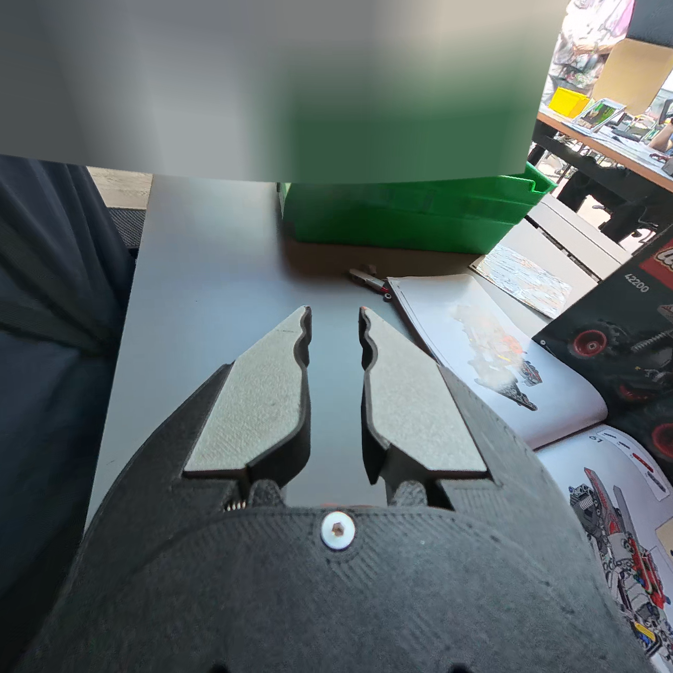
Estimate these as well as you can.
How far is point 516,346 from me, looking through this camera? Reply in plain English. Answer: The camera sees point 516,346 at a depth of 276 millimetres.
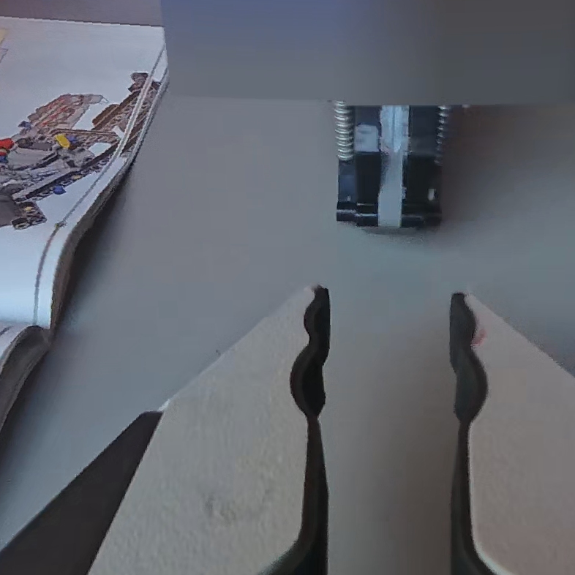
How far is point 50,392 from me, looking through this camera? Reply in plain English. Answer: The camera sees point 50,392 at a depth of 206 millimetres.
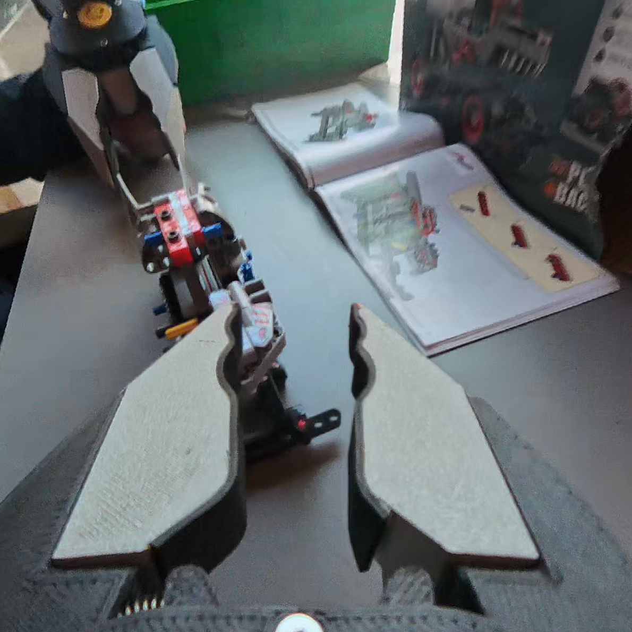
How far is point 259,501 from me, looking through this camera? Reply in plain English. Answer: The camera sees point 259,501 at a depth of 190 millimetres.
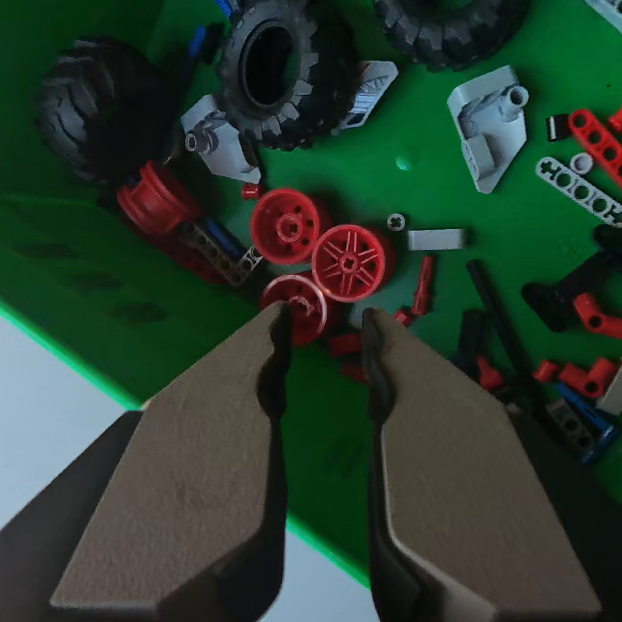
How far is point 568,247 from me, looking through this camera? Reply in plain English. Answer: The camera sees point 568,247 at a depth of 204 millimetres.
